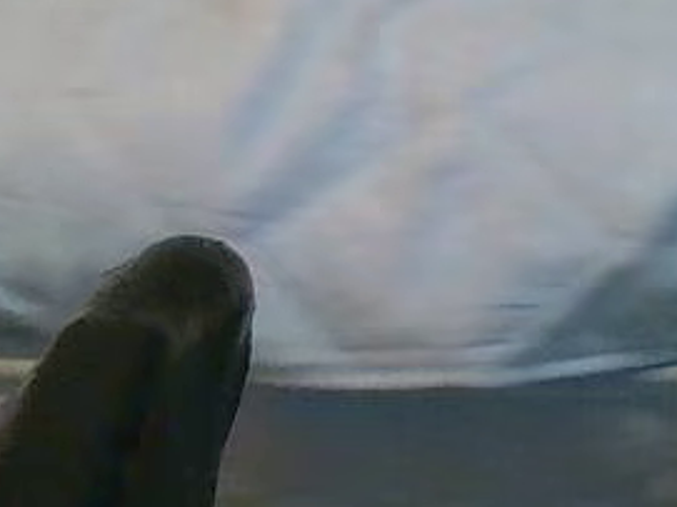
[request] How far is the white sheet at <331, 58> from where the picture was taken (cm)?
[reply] 48 centimetres
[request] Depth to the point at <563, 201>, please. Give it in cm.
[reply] 41 centimetres
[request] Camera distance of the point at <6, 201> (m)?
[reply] 0.44 metres
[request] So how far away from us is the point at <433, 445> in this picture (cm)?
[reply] 45 centimetres
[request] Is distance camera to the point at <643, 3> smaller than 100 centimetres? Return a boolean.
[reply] true
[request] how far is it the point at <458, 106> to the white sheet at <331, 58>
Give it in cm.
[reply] 7 centimetres
